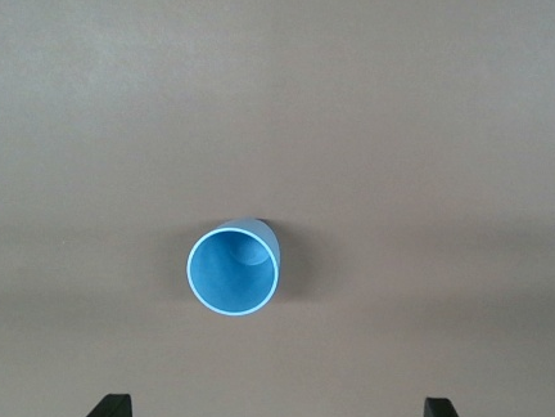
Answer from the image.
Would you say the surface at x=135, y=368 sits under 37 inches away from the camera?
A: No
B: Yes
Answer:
B
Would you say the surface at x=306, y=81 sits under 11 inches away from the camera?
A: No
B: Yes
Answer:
A
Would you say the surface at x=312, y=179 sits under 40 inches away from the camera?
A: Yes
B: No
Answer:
A
